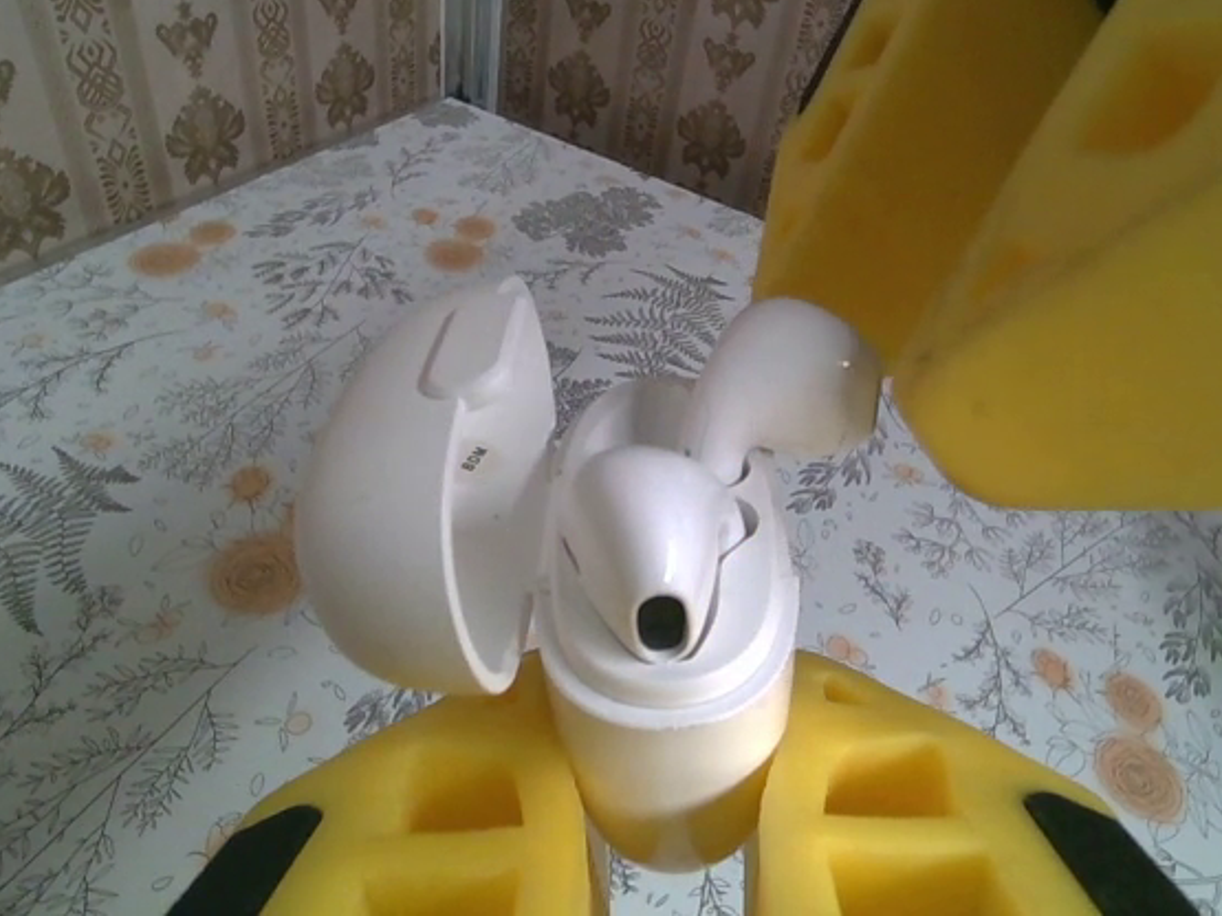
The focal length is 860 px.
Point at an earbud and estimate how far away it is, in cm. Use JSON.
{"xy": [791, 382], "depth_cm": 7.6}
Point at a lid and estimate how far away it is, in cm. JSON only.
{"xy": [419, 509], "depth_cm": 5.6}
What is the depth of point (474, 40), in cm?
81.5
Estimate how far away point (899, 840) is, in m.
0.057
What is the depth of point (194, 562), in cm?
38.1
